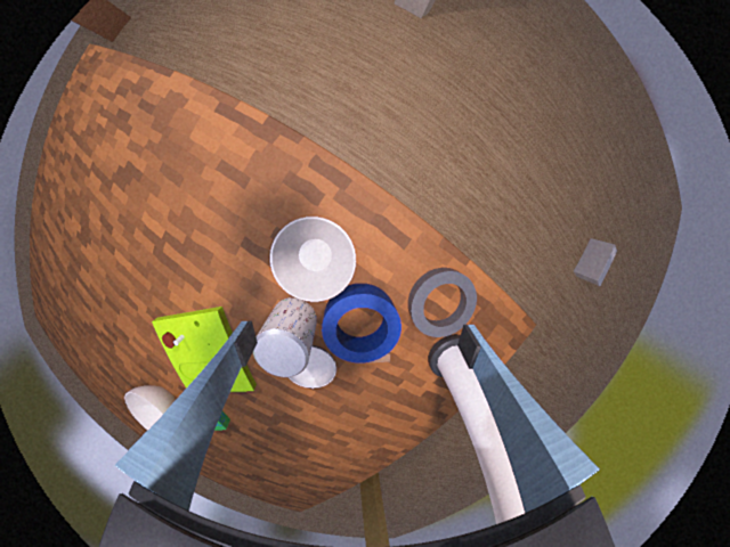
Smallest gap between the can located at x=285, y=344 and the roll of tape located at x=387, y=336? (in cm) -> 1.2
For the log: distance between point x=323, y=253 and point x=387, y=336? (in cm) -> 15.4
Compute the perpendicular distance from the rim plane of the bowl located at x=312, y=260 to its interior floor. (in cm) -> 3.6
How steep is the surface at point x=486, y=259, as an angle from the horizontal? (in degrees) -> 0
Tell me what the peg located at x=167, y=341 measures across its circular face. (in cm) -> 3.1
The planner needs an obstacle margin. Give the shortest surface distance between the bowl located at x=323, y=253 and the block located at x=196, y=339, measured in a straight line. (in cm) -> 13.5
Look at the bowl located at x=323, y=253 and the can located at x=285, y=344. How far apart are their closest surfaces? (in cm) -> 1.7
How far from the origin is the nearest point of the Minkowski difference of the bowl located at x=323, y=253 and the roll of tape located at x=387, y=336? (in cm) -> 0.7
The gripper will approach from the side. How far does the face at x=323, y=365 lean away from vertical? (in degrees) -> 89
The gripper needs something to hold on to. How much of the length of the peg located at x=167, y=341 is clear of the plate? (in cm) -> 1.2
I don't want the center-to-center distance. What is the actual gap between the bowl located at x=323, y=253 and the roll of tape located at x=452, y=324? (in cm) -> 10.3
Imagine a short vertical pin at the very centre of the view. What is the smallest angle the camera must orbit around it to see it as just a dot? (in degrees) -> 17
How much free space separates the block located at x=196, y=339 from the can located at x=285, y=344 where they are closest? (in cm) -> 8.9
